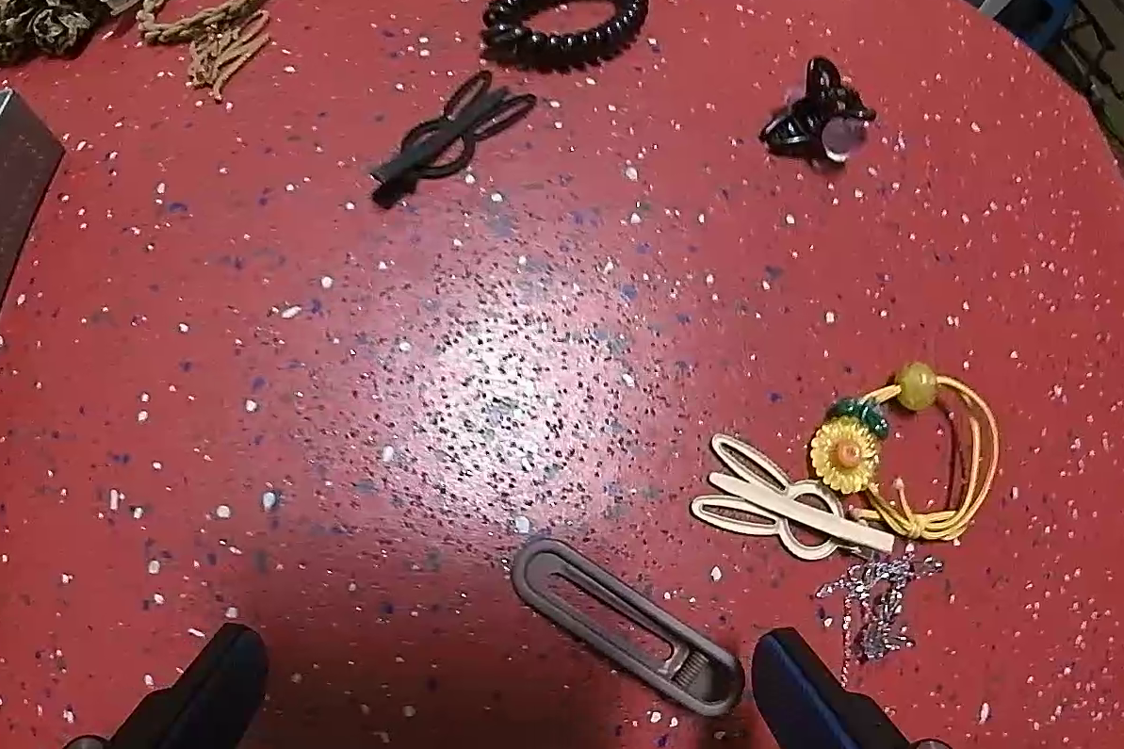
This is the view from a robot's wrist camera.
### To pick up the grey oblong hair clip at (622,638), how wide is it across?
About 1.6 cm.

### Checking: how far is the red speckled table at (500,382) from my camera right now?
About 13.2 cm.

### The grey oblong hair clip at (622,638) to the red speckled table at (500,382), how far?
About 6.4 cm.

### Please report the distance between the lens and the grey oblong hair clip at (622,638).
About 12.4 cm.

